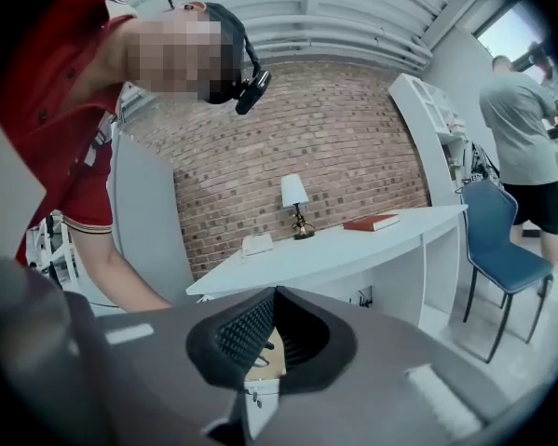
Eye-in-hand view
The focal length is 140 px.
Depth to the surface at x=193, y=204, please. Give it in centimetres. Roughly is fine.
96
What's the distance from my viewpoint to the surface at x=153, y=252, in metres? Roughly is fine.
0.58
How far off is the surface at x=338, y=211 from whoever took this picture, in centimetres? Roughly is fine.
97
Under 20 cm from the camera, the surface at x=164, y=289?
No
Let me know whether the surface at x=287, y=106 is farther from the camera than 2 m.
No
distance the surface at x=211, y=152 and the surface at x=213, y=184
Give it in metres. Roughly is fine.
0.27
